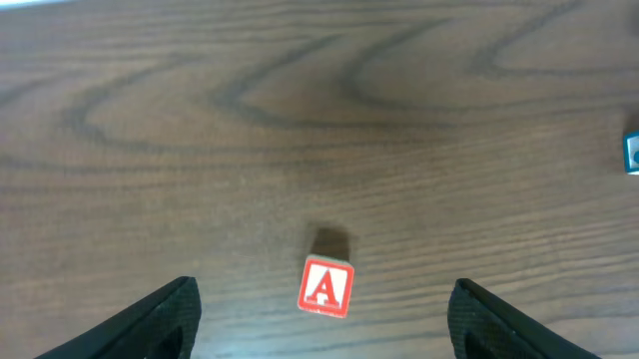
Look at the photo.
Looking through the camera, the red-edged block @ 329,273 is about 20 centimeters away.
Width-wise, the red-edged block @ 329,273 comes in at 3 centimeters.
